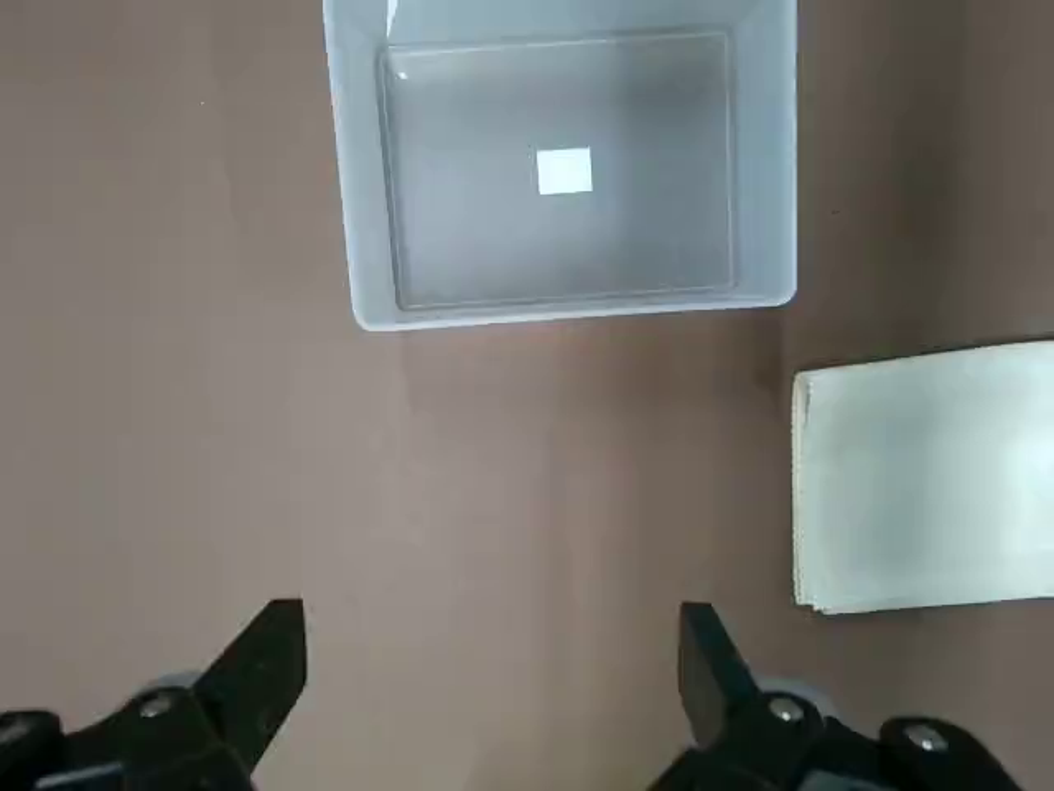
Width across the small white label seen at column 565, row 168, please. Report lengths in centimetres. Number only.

4.6

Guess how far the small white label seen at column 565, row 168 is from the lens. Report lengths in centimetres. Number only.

54.2

